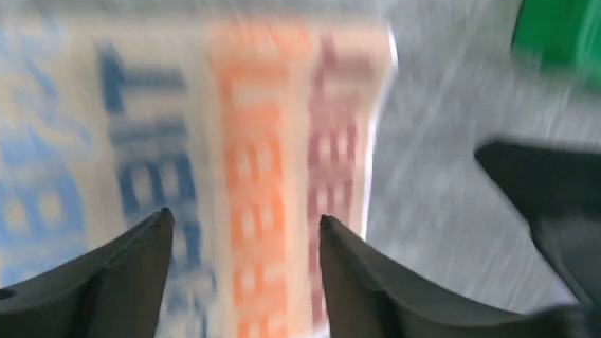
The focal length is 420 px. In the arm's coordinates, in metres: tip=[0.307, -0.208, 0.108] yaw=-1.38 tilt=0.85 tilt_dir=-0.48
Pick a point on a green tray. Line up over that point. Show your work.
Green tray: pixel (557, 32)
Where the gripper would land: (150, 169)
Error right in the picture ≈ 0.351 m
Error up in the picture ≈ 0.087 m
Picture right, in the arm's axes = (cos(yaw), sin(yaw)) = (cos(-1.38), sin(-1.38)) = (0.190, -0.982)
Picture up, in the arm's axes = (-sin(yaw), cos(yaw)) = (0.982, 0.190)
Move = error right × picture right + error up × picture up = 0.351 × (0.190, -0.982) + 0.087 × (0.982, 0.190) = (0.152, -0.328) m
New position = tip + move = (0.307, -0.208) + (0.152, -0.328) = (0.459, -0.536) m
Distance to move = √(0.152² + (-0.328)²) = 0.362 m
Lined up before the move (within 0.02 m)? 0.362 ≥ 0.02, so no
